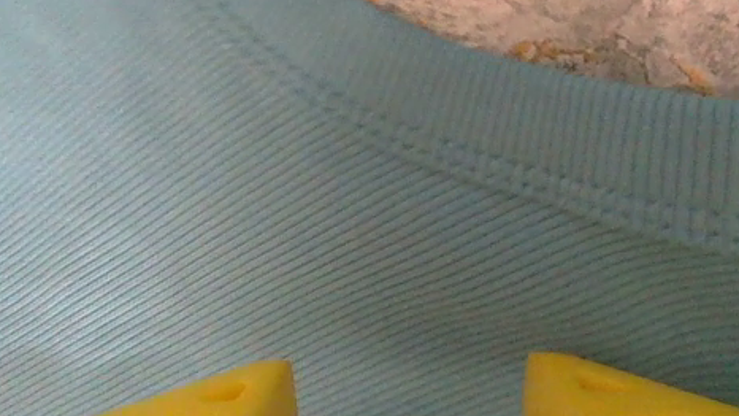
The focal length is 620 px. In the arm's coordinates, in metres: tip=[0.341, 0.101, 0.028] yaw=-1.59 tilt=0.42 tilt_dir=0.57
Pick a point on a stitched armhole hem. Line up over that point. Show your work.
Stitched armhole hem: pixel (528, 169)
Going straight down, the gripper lands at: (414, 377)
Offset right in the image ≈ 0.017 m
Offset up in the image ≈ 0.033 m
Image right, in the arm's axes = (cos(yaw), sin(yaw)) = (cos(-1.59), sin(-1.59)) = (-0.019, -1.000)
Image up, in the arm's axes = (-sin(yaw), cos(yaw)) = (1.000, -0.019)
Move = offset right × image right + offset up × image up = 0.017 × (-0.019, -1.000) + 0.033 × (1.000, -0.019) = (0.033, -0.018) m
Goal = tip + move = (0.341, 0.101) + (0.033, -0.018) = (0.374, 0.083) m
Distance to move = √(0.033² + (-0.018)²) = 0.038 m
Lined up before moving (within 0.02 m)? 0.038 ≥ 0.02, so no
